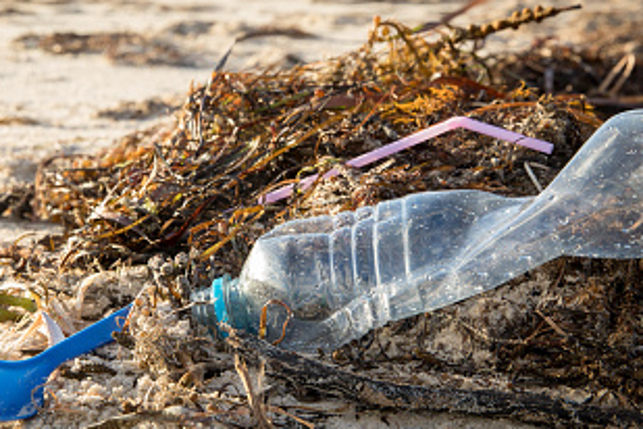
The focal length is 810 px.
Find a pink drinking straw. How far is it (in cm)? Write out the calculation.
Pixel: (410, 144)
Edge pixels: (261, 198), (552, 144)
Size in the image = sqrt((552 - 261)^2 + (198 - 144)^2) = 296 px
Real size: about 14.4 cm
Depth = focal length * real size / size in the image = 810 * 14.4 / 296 = 39.4 cm
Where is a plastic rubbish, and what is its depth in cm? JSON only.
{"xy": [456, 244], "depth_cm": 34.5}
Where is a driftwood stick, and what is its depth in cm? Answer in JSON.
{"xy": [481, 402], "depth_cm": 31.5}
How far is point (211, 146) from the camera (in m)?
0.439
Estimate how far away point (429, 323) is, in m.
0.337
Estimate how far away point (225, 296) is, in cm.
33.1
